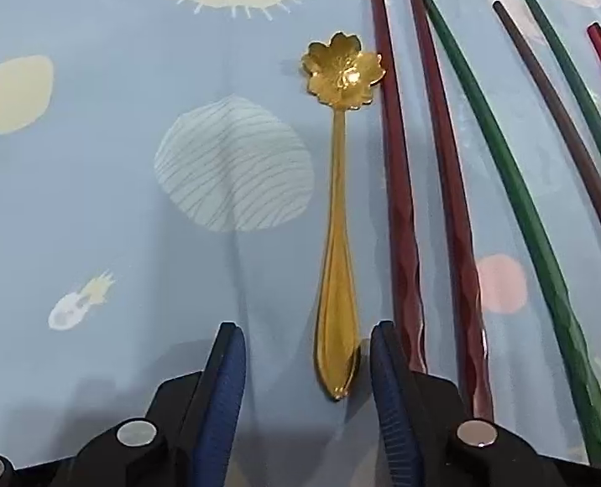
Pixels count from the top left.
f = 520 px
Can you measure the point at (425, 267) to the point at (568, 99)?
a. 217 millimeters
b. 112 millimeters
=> b. 112 millimeters
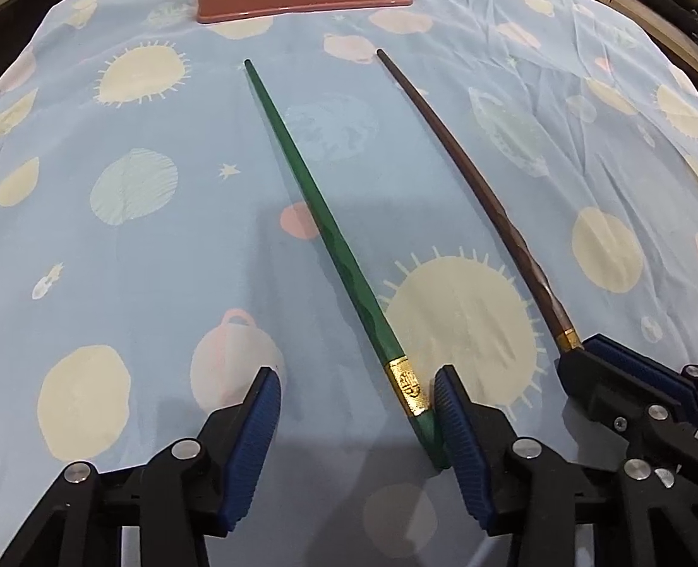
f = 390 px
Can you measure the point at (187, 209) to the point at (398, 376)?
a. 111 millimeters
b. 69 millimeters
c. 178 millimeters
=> a. 111 millimeters
